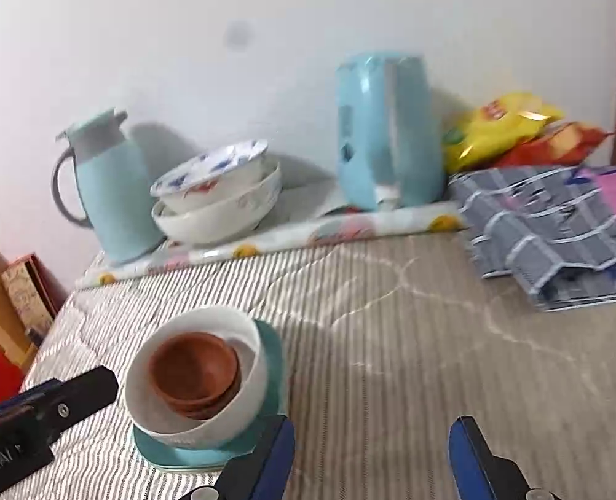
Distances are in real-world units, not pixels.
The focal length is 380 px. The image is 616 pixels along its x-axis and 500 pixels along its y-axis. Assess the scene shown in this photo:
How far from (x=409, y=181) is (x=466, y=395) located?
0.28 m

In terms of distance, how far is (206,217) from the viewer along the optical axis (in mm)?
464

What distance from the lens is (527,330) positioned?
0.966 feet

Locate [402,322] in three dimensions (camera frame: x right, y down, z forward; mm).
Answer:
(89, 67, 340)

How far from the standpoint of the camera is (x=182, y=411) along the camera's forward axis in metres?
0.25

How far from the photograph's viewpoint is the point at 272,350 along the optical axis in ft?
0.96

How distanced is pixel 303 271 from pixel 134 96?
0.45 meters

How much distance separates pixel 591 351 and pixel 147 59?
2.359 feet

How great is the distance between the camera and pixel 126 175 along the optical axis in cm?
53.5

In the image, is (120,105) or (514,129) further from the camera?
(120,105)

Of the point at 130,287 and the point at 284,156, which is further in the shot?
the point at 284,156

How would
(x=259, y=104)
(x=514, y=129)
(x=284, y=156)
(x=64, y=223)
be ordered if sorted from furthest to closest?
(x=64, y=223) > (x=284, y=156) > (x=259, y=104) > (x=514, y=129)

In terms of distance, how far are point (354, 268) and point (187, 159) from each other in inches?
15.15

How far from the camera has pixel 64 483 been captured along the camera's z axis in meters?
0.28

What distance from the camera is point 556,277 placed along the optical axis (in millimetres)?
314

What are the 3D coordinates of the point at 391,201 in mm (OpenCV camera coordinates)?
(100, -61, 457)

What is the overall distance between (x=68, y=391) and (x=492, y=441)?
268 millimetres

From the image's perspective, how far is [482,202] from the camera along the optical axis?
361 mm

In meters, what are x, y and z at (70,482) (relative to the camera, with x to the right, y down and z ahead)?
(-0.261, 0.215, 0.280)

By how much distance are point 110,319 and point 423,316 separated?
413 millimetres

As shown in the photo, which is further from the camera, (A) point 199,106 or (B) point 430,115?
(A) point 199,106

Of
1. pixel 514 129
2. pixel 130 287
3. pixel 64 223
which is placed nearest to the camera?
pixel 514 129

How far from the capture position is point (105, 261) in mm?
622
